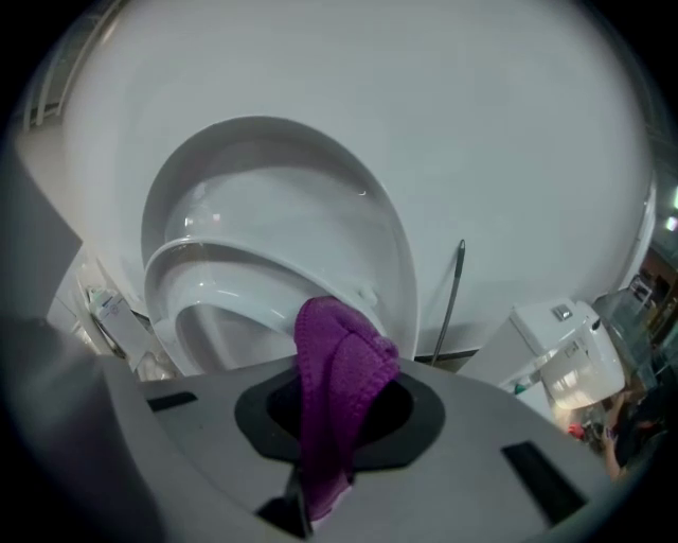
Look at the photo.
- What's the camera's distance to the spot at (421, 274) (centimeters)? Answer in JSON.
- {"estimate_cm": 55.7}
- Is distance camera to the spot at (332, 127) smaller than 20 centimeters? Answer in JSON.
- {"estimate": false}
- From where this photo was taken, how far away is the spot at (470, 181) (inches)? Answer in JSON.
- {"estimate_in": 14.6}
